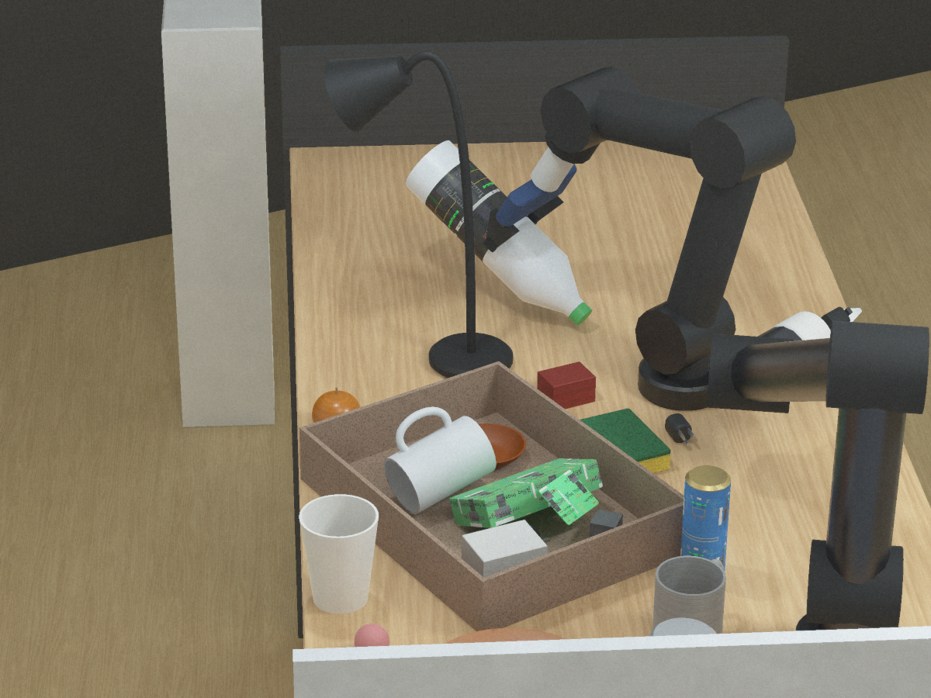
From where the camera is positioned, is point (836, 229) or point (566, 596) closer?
point (566, 596)

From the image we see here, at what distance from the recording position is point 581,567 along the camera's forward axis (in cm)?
298.0

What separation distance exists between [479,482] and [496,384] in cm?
17.7

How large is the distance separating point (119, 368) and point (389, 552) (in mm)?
2377

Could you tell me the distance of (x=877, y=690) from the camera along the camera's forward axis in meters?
2.523

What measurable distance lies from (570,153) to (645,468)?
48.0cm

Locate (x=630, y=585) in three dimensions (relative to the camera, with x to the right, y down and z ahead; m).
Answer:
(0.193, 0.277, 3.024)

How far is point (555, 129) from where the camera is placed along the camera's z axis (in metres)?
3.369

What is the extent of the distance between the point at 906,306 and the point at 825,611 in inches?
113.12

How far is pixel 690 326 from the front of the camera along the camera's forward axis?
10.898 feet

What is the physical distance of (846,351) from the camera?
8.703 ft

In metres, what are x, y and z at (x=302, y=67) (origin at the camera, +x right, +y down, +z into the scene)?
(-0.252, -0.437, 4.001)

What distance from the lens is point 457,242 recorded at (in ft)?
12.423

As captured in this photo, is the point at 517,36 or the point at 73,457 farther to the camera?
the point at 517,36

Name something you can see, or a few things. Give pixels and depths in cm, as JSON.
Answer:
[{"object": "box", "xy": [568, 385], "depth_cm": 335.6}]

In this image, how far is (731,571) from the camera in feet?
10.007

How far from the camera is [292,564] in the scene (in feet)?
15.523

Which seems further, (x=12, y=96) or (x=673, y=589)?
(x=12, y=96)
